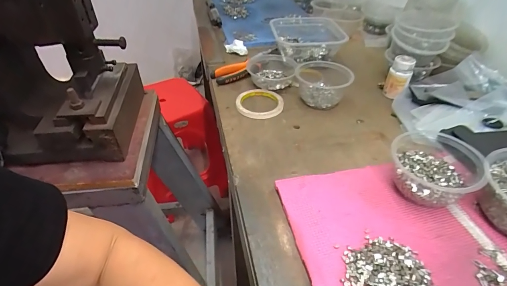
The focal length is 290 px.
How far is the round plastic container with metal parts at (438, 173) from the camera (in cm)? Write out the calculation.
Edges: (393, 168), (485, 168)
Real size ≈ 13.2 cm
Apparent size = 485 - 393 = 92 px
Distance from the camera = focal length × real size / apparent size = 290 × 13.2 / 92 = 41.6 cm
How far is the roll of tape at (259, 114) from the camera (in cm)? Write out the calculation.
Edges: (235, 104), (283, 104)
Real size ≈ 10.2 cm
Apparent size = 283 - 235 = 48 px
Distance from the camera = focal length × real size / apparent size = 290 × 10.2 / 48 = 61.6 cm
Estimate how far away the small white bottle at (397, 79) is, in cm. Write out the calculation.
Edges: (406, 55), (391, 99)
Real size ≈ 9.9 cm
Apparent size = √((406 - 391)² + (99 - 55)²) = 46 px
Distance from the camera = focal length × real size / apparent size = 290 × 9.9 / 46 = 62.4 cm
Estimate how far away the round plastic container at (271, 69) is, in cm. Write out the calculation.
Edges: (246, 67), (296, 67)
Real size ≈ 11.6 cm
Apparent size = 296 - 246 = 50 px
Distance from the camera = focal length × real size / apparent size = 290 × 11.6 / 50 = 67.3 cm
